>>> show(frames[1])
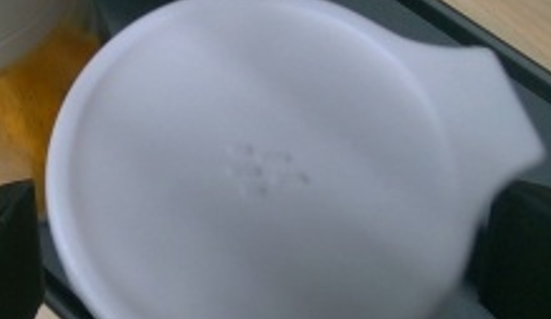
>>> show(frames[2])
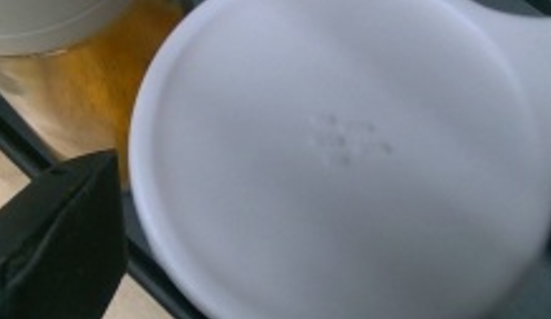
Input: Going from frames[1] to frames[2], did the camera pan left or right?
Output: left
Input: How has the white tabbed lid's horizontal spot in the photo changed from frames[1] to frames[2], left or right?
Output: right
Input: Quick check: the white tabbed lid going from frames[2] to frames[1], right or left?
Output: left
